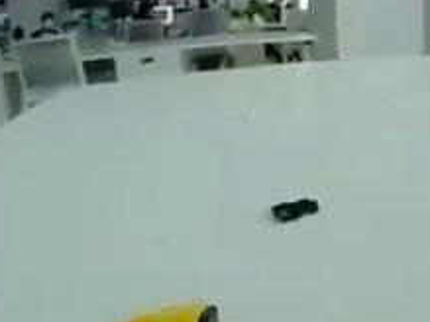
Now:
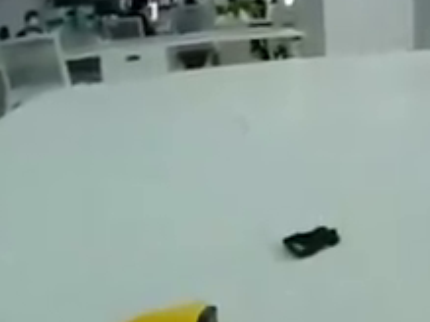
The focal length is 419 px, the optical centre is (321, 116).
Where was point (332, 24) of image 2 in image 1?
[344, 29]
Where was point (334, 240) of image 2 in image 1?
[315, 209]
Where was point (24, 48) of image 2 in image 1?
[39, 48]
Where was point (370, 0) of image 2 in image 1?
[381, 6]
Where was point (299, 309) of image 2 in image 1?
[280, 261]
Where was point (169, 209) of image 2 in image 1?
[180, 187]
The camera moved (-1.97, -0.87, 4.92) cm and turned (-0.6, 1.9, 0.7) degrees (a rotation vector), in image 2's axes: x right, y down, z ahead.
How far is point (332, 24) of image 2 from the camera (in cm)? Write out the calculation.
In image 1: (344, 29)
Lens distortion: small
Corrected for the turn = (344, 29) rotated by (0.6, -1.9, -0.7) degrees = (329, 24)
Parallax in x = 329 - 332 = -3 px, too small to triangulate
Estimated depth ~ 278.4 cm
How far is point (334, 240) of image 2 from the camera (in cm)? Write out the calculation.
In image 1: (315, 209)
Lens distortion: small
Corrected for the turn = (315, 209) rotated by (0.6, -1.9, -0.7) degrees = (302, 205)
Parallax in y = 205 - 240 = -35 px
Pixels from centre = 205 - 116 = 89 px
Depth = (focal length * move down - pixels from centre * move ahead) / parallax = (419 * (-0.87) - 89 * 4.92) / (-35) = (-364.53 - 437.88) / (-35) = -802.41 / (-35) = 22.9 cm
